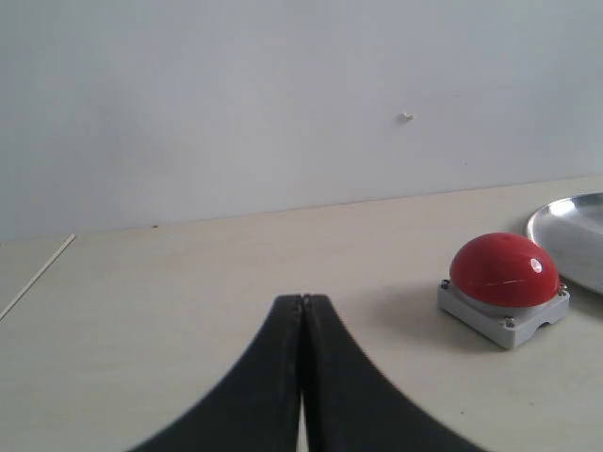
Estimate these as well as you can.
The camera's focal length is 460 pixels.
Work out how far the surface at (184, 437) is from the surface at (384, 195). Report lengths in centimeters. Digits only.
66.2

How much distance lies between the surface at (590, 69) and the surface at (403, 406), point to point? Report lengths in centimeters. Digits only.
69.7

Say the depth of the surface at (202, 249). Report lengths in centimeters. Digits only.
63.6

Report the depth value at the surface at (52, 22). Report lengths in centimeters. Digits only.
57.8

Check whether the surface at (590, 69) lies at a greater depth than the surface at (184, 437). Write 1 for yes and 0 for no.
1

